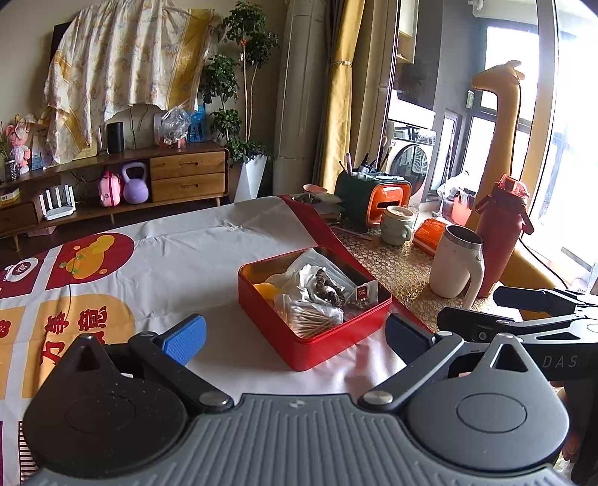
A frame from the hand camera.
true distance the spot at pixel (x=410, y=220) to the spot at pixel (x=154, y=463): 673 millimeters
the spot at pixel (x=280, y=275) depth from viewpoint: 463 millimeters
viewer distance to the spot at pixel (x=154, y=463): 34 millimeters
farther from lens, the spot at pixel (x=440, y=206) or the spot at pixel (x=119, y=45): the spot at pixel (x=440, y=206)
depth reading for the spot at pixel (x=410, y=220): 628 millimeters
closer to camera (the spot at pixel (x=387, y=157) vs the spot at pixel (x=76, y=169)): the spot at pixel (x=76, y=169)
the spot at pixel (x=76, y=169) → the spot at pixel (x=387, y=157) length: 2004 millimeters
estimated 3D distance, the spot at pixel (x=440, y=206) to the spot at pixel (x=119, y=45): 2960 millimeters
